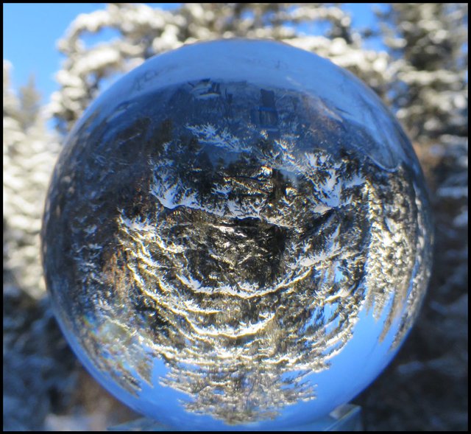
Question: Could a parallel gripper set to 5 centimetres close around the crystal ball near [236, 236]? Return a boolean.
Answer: false

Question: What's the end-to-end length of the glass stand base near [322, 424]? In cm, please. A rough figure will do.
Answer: approximately 5 centimetres

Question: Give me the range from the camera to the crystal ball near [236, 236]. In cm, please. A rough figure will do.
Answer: approximately 14 centimetres

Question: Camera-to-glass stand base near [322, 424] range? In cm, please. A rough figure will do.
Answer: approximately 15 centimetres

